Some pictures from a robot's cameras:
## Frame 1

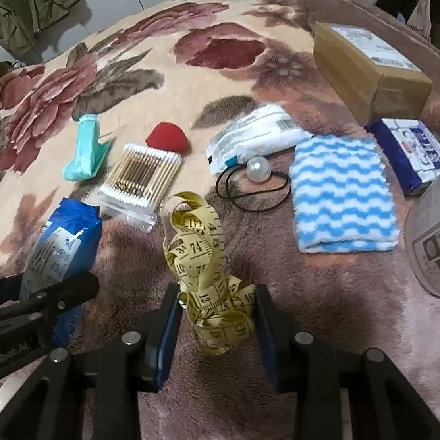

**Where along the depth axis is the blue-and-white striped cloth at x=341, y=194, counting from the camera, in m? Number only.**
0.170

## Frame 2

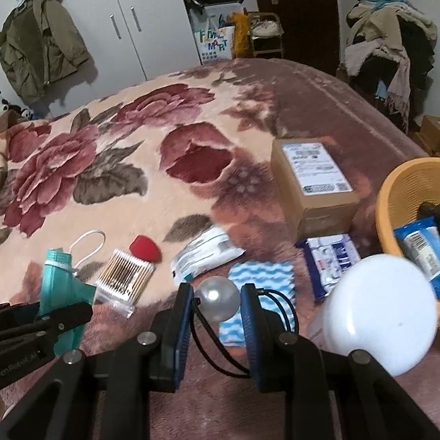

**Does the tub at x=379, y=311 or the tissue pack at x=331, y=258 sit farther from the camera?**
tissue pack

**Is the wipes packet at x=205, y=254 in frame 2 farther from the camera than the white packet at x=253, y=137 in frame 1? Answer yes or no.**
yes

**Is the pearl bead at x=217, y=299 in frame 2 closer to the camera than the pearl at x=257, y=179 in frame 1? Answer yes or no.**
yes

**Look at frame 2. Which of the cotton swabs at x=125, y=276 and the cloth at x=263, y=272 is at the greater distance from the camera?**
cotton swabs

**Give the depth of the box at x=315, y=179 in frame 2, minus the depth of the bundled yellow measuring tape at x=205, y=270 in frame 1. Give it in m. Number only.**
0.212

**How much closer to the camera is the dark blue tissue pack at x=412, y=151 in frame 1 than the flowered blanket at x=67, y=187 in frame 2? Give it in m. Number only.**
0.447

